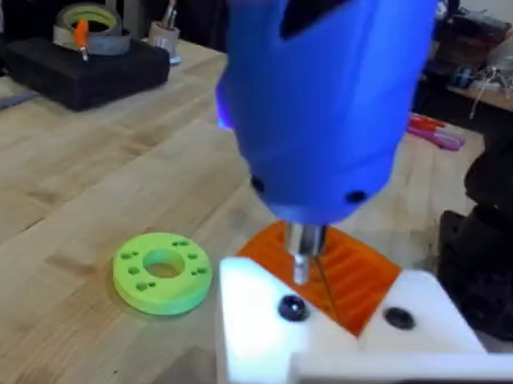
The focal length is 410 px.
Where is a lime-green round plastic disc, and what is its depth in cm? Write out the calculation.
Position in the image: (157, 295)
Edge pixels: (113, 273), (211, 273)
Apparent size = 211 - 113 = 98 px
True size ~ 8.6 cm
Depth = focal length * true size / apparent size = 410 * 8.6 / 98 = 36.0 cm
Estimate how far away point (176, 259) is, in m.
0.383
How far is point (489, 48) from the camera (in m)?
1.767
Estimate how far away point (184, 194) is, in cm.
49.6
